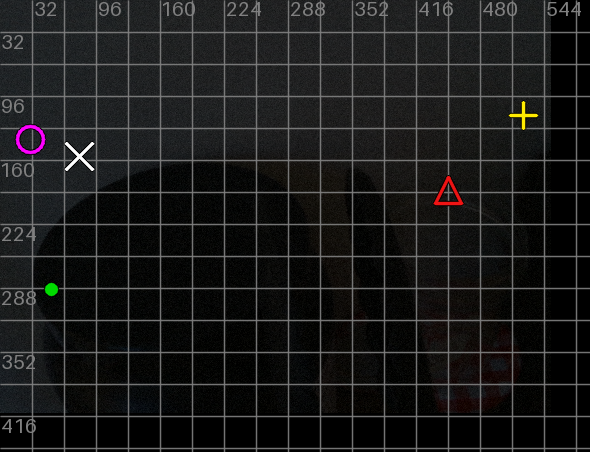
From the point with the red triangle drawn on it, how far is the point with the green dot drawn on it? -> approx 203 millimetres
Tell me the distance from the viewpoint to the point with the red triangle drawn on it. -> Maybe 302 millimetres.
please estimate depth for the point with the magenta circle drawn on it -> Depth: 259 millimetres.
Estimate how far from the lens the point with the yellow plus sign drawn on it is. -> Looks like 299 millimetres.
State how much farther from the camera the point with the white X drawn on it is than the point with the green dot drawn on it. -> 55 millimetres farther.
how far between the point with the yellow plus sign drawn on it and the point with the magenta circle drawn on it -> They're about 250 millimetres apart.
